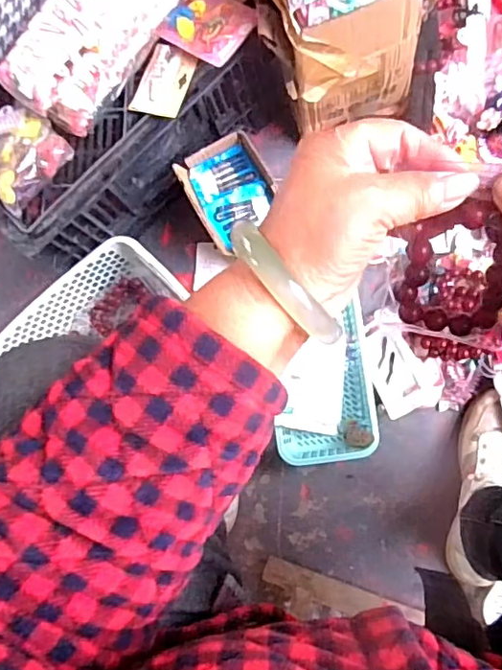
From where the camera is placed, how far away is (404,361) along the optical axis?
2.333 feet

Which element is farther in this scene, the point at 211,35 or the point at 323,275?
the point at 211,35

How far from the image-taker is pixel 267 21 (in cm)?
59.3

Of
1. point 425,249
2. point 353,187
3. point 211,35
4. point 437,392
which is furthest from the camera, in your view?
point 437,392

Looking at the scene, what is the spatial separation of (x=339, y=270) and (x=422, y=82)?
622 mm

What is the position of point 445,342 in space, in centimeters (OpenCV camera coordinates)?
(25.5, 1.1, 70.5)

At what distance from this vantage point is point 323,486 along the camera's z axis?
2.450 feet

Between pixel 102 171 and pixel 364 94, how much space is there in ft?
1.105

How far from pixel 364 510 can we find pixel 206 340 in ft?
1.870

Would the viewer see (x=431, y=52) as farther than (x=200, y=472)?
Yes

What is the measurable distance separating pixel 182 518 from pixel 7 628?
8.1cm

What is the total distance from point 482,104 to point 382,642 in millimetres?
744

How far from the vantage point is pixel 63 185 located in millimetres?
663

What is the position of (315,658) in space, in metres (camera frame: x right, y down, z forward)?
(0.028, 0.139, 0.237)

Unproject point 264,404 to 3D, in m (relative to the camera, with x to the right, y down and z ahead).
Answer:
(0.007, 0.032, 0.260)

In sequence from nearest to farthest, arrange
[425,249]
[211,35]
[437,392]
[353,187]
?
[353,187]
[425,249]
[211,35]
[437,392]

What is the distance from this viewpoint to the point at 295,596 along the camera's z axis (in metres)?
0.693

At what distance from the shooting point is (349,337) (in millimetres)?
749

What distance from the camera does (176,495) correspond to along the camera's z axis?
25.5 cm

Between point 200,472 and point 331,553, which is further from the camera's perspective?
point 331,553

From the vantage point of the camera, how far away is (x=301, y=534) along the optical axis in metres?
0.744

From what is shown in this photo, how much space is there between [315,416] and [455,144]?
1.384 ft

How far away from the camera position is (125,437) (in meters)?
0.249
